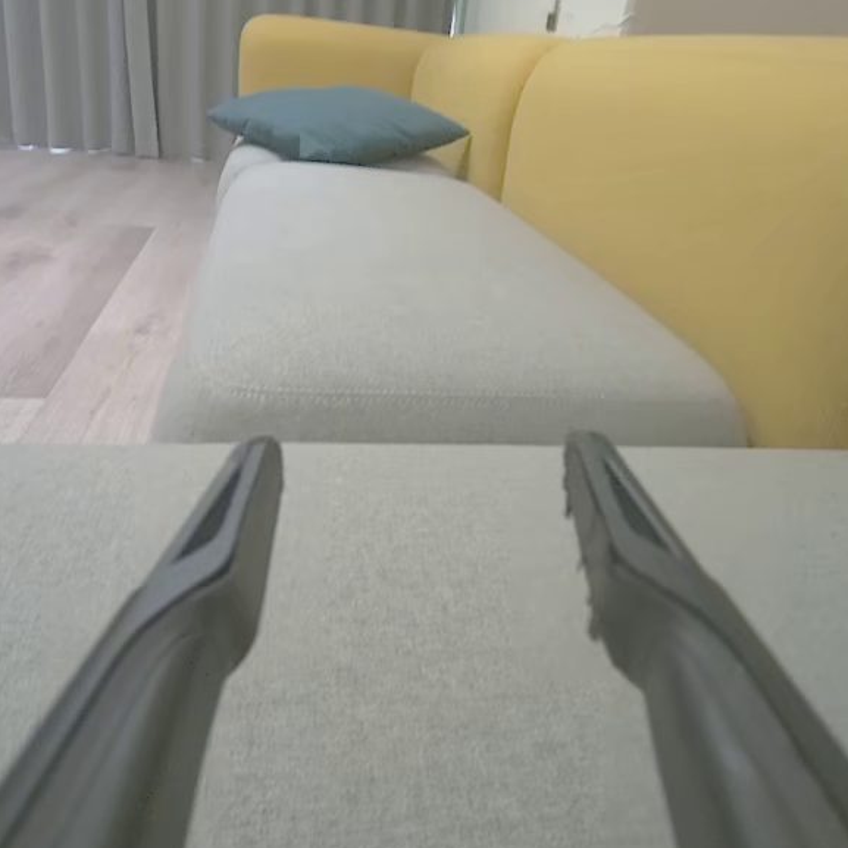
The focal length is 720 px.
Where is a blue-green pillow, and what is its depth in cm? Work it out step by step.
Position in the image: (335, 122)
Opposite edges: (210, 114), (468, 135)
Apparent span = sqrt((468 - 210)^2 + (135 - 114)^2) = 259 px
Physical span ≈ 64.1 cm
Distance from the camera = focal length * physical span / apparent span = 720 * 64.1 / 259 = 178.2 cm
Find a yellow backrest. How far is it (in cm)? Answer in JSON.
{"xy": [829, 231], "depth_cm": 66.2}
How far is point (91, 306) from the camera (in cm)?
161.2
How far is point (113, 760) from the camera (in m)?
0.060
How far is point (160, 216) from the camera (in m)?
2.410
